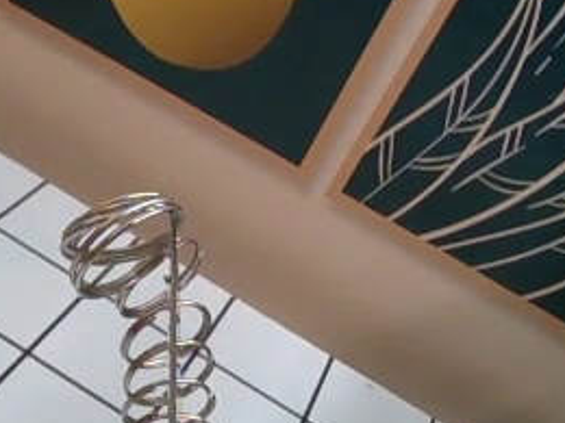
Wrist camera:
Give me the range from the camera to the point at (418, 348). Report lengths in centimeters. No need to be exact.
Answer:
Approx. 80 cm
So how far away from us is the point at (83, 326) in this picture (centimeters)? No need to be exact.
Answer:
Approx. 65 cm
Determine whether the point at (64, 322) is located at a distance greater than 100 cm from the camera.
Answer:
Nope
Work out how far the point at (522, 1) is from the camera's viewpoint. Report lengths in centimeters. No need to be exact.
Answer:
Approx. 66 cm
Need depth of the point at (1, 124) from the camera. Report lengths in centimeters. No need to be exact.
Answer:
Approx. 83 cm
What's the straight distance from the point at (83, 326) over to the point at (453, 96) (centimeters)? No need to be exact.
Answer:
Approx. 34 cm
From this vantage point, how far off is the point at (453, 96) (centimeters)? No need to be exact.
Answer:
Approx. 71 cm
